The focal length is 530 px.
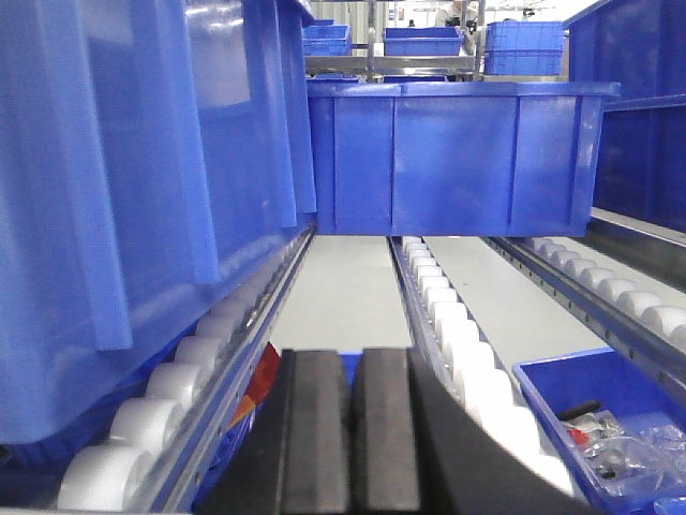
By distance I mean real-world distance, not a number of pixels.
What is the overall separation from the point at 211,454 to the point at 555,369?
37.91 inches

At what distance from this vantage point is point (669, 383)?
0.323m

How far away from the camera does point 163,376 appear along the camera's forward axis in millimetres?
287

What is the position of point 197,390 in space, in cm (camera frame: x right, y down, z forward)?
(-7.7, 8.0, 28.3)

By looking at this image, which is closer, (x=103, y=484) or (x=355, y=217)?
(x=103, y=484)

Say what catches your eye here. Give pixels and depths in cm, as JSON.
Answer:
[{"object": "small bin", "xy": [558, 380], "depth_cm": 107.2}]

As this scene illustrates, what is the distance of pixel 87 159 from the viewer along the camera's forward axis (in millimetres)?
173

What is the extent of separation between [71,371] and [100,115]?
0.301 ft

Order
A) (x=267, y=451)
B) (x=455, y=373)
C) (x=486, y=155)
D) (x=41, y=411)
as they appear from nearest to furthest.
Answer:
(x=267, y=451) → (x=41, y=411) → (x=455, y=373) → (x=486, y=155)

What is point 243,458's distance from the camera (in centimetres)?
7.8

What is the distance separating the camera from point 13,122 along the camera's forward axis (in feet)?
0.546

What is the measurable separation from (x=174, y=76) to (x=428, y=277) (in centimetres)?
33.9

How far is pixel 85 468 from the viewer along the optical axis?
0.220 meters

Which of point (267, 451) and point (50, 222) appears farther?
point (50, 222)

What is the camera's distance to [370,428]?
0.278ft

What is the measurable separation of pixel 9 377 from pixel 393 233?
50.0 cm

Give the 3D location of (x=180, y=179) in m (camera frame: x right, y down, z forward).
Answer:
(-0.069, -0.026, 0.228)

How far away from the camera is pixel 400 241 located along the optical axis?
2.127ft
